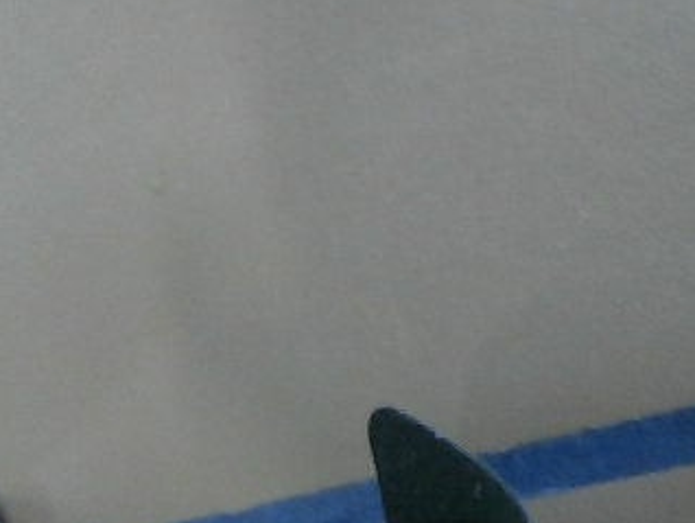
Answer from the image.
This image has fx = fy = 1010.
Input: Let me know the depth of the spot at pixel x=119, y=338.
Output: approx. 0.23 m
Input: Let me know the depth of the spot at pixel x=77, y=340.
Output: approx. 0.24 m
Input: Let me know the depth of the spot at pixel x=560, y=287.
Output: approx. 0.19 m
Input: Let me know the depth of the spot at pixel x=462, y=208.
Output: approx. 0.20 m
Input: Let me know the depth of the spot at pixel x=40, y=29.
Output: approx. 0.24 m
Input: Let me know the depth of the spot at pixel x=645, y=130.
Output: approx. 0.18 m
